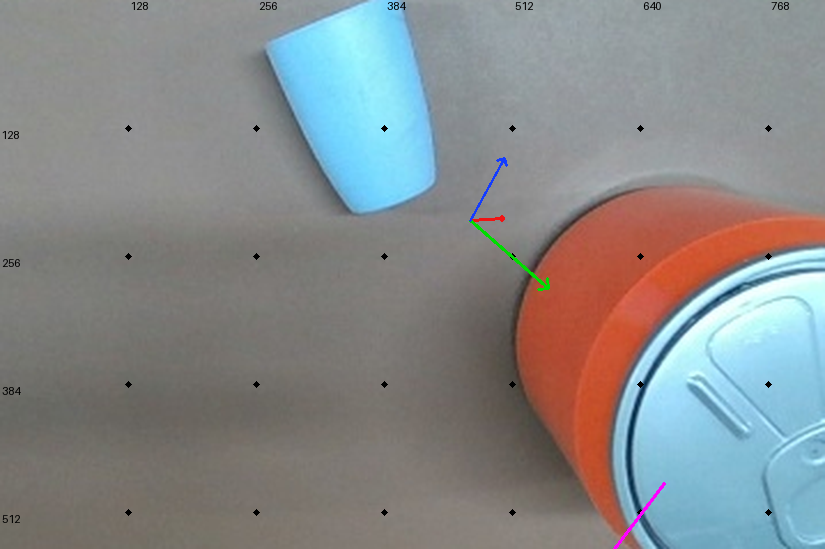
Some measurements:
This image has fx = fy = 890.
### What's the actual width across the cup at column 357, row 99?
2.8 inches wide.

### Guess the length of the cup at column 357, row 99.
I make the cup at column 357, row 99 about 4.2 inches.

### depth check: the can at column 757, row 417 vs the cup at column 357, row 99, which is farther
It would be the cup.

